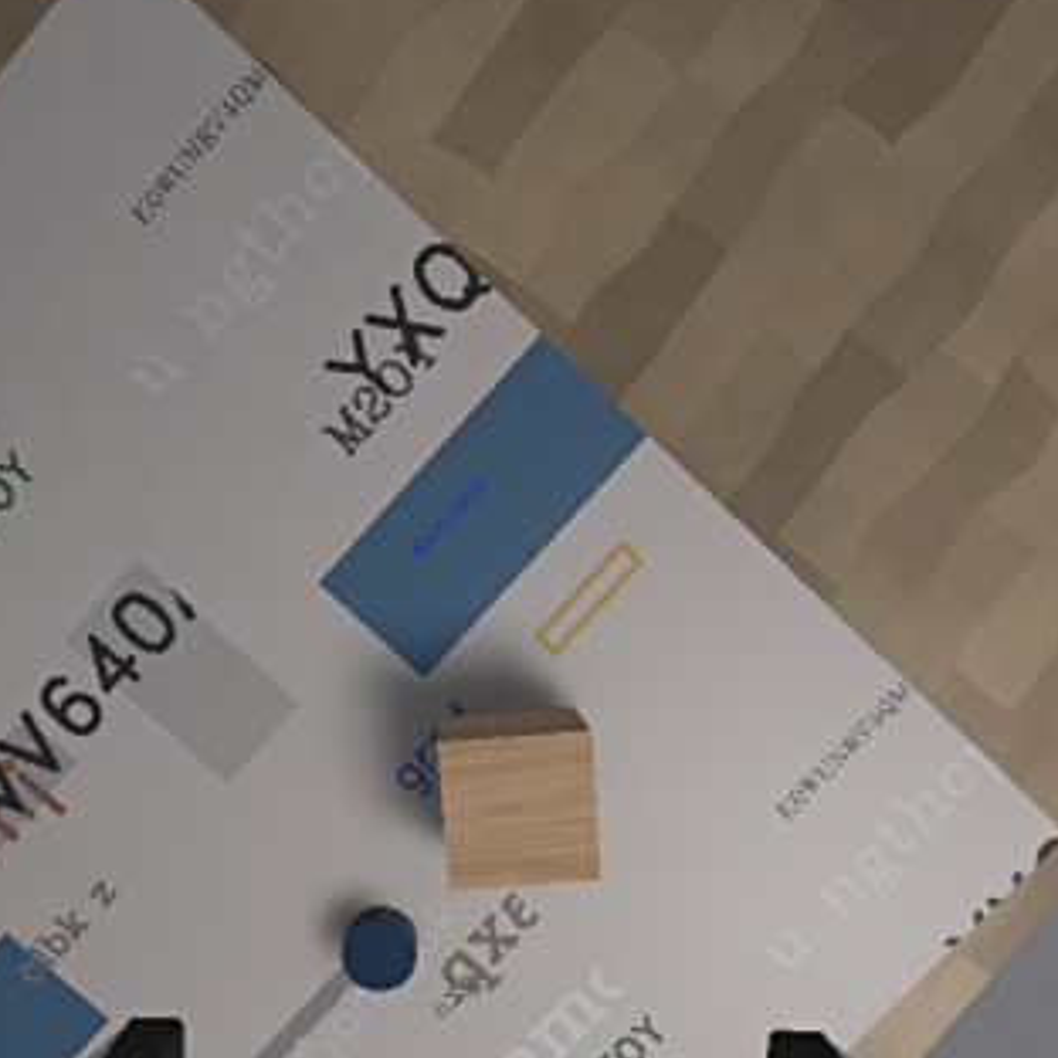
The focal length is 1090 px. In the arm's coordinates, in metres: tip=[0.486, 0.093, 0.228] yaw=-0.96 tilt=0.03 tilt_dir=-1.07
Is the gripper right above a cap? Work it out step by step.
Cap: at (381, 951)
Going straight down, the gripper lands at: (461, 789)
Gap right in the image ≈ -0.025 m
Gap up in the image ≈ -0.060 m
Image right, in the arm's axes = (cos(yaw), sin(yaw)) = (cos(-0.96), sin(-0.96)) = (0.574, -0.819)
Image up, in the arm's axes = (-sin(yaw), cos(yaw)) = (0.819, 0.574)
Move = gap right · image right + gap up · image up = -0.025 · (0.574, -0.819) + (-0.060) · (0.819, 0.574) = (-0.063, -0.014) m
New position = tip + move = (0.486, 0.093) + (-0.063, -0.014) = (0.423, 0.079) m
Length of the move = √((-0.063)² + (-0.014)²) = 0.065 m
Lined up (within 0.02 m)? 0.065 ≥ 0.02, so no
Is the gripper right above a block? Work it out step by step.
Block: at (517, 798)
Going straight down, the gripper lands at: (461, 789)
Gap right in the image ≈ 0.016 m
Gap up in the image ≈ -0.001 m
Image right, in the arm's axes = (cos(yaw), sin(yaw)) = (cos(-0.96), sin(-0.96)) = (0.574, -0.819)
Image up, in the arm's axes = (-sin(yaw), cos(yaw)) = (0.819, 0.574)
Move = gap right · image right + gap up · image up = 0.016 · (0.574, -0.819) + (-0.001) · (0.819, 0.574) = (0.008, -0.014) m
New position = tip + move = (0.486, 0.093) + (0.008, -0.014) = (0.494, 0.079) m
Length of the move = √(0.008² + (-0.014)²) = 0.016 m
Lined up (within 0.02 m)? 0.016 < 0.02, so yes
